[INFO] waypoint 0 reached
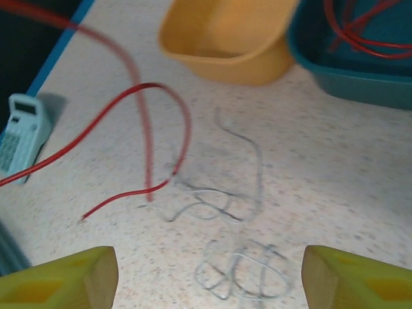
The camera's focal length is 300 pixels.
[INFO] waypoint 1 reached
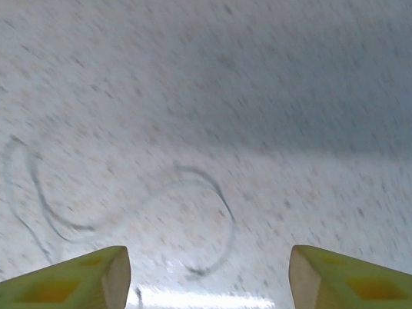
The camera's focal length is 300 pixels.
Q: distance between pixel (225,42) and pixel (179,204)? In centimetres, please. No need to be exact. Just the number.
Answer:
12
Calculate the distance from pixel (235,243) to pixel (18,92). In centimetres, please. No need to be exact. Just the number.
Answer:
19
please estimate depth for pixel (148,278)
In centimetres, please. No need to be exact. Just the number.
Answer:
21
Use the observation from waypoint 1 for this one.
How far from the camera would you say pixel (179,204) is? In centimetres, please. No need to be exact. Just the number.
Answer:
21
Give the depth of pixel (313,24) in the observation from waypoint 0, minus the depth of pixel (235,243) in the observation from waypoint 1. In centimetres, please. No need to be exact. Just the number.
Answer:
7
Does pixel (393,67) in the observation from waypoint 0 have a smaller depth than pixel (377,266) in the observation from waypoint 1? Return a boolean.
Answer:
False
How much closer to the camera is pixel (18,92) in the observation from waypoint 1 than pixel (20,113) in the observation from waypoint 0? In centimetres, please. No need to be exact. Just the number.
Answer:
32
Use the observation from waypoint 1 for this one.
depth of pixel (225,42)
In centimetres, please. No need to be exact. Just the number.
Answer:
21
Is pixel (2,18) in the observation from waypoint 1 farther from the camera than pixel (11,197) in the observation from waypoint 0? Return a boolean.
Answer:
False
